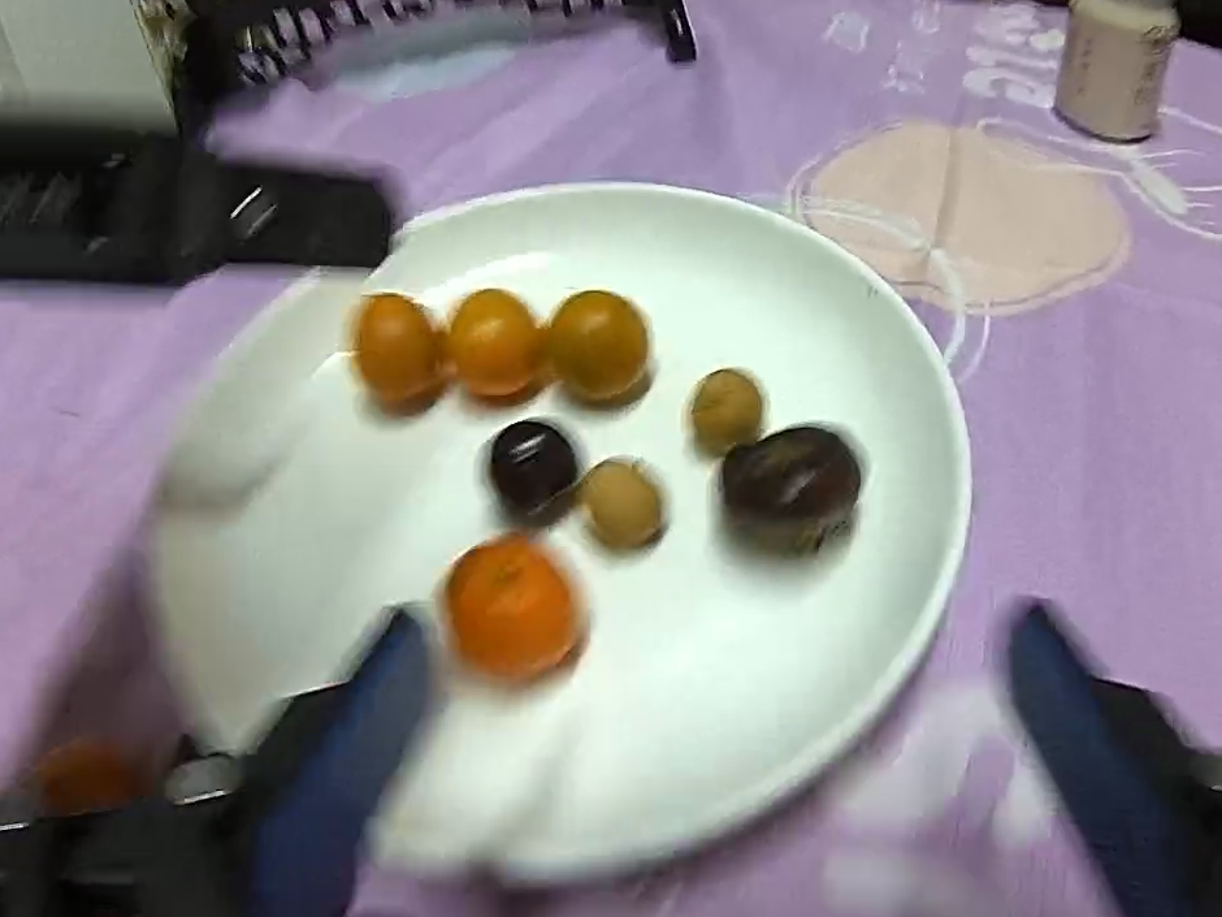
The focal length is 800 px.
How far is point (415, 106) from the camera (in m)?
0.475
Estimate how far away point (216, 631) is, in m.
0.194
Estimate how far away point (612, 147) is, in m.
0.414
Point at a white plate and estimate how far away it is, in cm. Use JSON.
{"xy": [724, 677], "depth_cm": 20.3}
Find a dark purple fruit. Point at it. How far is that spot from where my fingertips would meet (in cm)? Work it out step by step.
Where the fingertips would meet: pixel (732, 617), depth ≈ 12.9 cm
Dark purple fruit: pixel (537, 471), depth ≈ 22.7 cm
Forward = object depth − fingertip depth = 22.7 − 12.9 = 9.8 cm
Right of the fingertips ≈ -5.6 cm
Down from the fingertips ≈ -1.5 cm
Distance = √(forward² + right² + down²) = √(9.8² + (-5.6)² + (-1.5)²) = 11.4 cm
